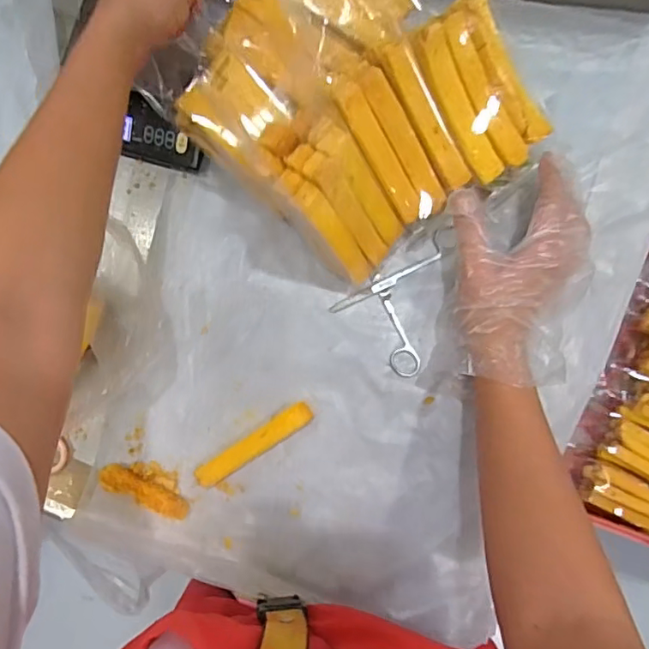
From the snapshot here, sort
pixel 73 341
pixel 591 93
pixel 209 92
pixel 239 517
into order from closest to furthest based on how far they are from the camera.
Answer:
pixel 73 341 → pixel 209 92 → pixel 239 517 → pixel 591 93

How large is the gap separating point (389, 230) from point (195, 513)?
319 mm

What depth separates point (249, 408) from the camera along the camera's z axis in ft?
1.651

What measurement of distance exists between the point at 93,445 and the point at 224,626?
12.19 inches

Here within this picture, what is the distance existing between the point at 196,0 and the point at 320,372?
0.321 m

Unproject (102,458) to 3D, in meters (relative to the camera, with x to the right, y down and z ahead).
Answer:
(-0.223, 0.135, 0.500)

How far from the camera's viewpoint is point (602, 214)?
52.1cm

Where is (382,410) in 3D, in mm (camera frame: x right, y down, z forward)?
(51, 82, 497)

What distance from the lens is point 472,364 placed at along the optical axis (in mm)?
437

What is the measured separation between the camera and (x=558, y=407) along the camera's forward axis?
0.503 m

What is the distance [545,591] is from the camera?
0.347 meters

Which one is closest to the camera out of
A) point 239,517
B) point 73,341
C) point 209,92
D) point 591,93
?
point 73,341

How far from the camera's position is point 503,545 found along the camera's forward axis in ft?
1.236

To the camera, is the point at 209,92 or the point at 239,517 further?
the point at 239,517

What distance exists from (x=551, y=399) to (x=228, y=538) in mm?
323

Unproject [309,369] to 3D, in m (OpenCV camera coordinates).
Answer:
(-0.016, 0.045, 0.506)

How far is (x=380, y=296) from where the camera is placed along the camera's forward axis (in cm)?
51.4

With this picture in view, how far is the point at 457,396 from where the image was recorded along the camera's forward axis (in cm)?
49.5

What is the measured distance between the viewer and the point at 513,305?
1.470ft

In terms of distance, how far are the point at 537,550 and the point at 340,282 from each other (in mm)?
276

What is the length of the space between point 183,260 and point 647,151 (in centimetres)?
42.5

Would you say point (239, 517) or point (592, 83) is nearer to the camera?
point (239, 517)

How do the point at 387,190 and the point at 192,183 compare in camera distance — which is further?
the point at 192,183
